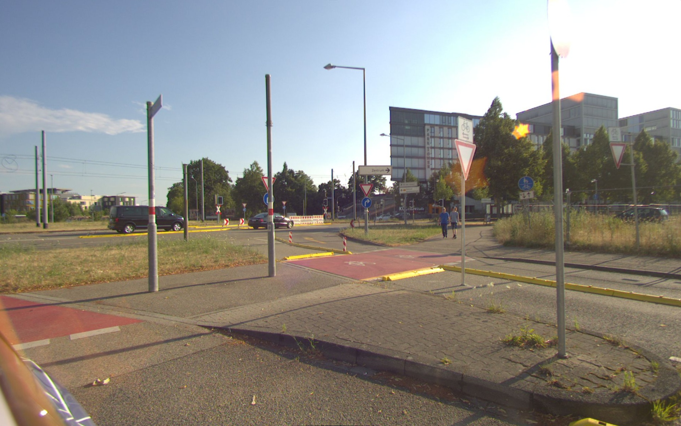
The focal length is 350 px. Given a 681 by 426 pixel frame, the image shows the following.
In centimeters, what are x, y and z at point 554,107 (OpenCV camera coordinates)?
(190, -88, 307)

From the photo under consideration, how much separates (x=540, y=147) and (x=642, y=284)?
37760 millimetres

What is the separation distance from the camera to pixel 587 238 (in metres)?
12.2

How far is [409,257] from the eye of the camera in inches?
461

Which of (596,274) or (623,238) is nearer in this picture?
(596,274)

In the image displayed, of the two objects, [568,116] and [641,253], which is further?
[641,253]

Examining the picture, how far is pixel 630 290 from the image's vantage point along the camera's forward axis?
5987 millimetres

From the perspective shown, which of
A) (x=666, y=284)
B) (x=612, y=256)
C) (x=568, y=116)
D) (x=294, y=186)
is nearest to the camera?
(x=568, y=116)

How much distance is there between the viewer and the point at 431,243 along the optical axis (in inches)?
681

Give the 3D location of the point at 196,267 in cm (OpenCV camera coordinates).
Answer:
(-365, 143, 932)

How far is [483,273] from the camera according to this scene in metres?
8.18

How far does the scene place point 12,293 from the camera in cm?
694

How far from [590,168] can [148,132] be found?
5734cm

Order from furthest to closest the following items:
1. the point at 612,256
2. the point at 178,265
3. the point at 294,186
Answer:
1. the point at 294,186
2. the point at 612,256
3. the point at 178,265

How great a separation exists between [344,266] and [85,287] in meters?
5.80

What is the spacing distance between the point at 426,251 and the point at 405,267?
16.3 ft

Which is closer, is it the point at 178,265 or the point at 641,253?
the point at 178,265

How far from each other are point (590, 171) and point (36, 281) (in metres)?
58.7

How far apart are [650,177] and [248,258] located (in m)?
69.6

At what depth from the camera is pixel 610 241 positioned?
11.3 meters

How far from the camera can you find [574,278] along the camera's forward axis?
7.53m

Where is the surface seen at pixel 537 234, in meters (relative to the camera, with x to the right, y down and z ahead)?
(7.88, 0.87, 13.79)

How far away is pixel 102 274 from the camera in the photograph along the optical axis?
842cm
